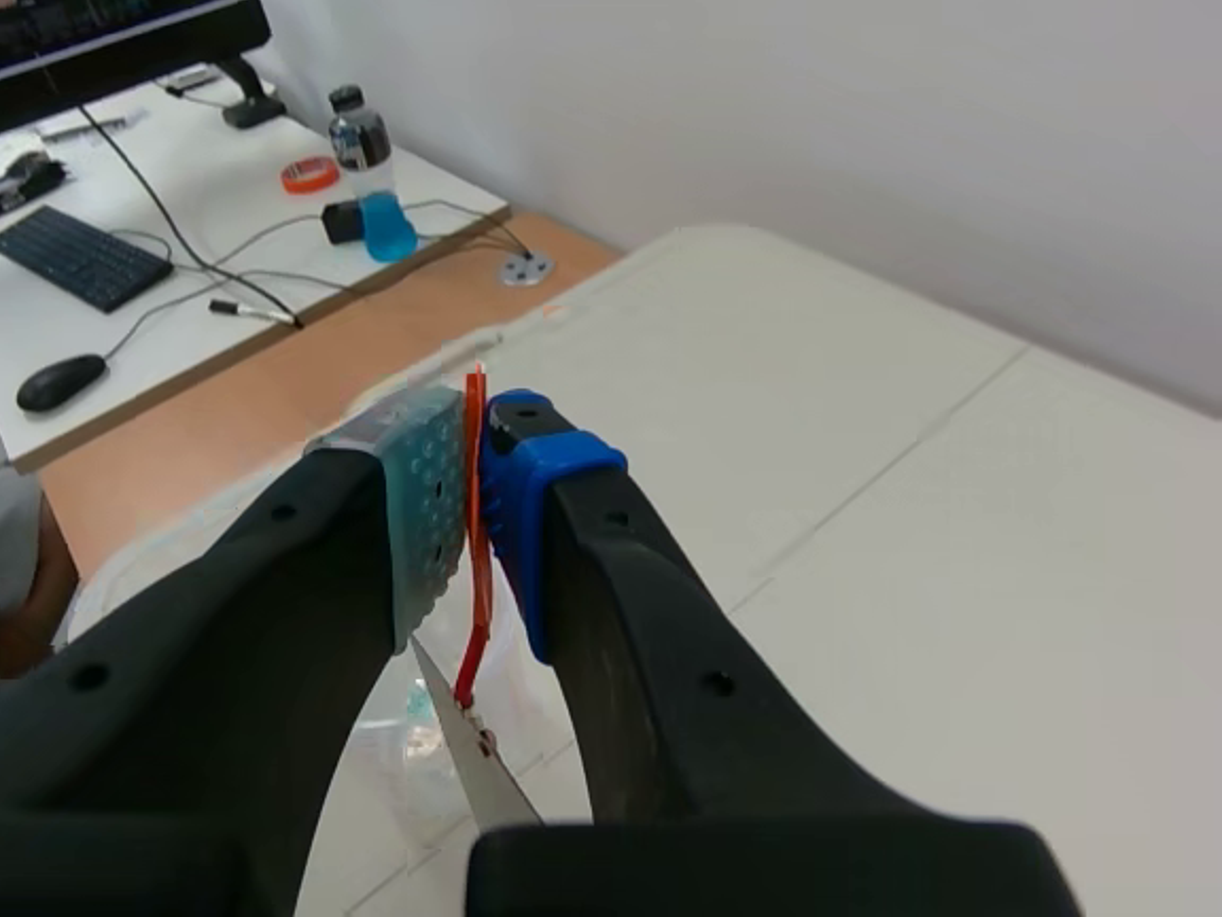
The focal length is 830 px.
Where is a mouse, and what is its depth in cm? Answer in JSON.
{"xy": [58, 381], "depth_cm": 98.5}
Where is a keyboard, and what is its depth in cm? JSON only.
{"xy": [88, 253], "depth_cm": 124.2}
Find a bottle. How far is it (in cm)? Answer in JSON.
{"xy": [355, 128], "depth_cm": 100.1}
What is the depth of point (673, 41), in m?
0.801
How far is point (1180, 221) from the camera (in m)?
0.533
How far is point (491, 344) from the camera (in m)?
0.603
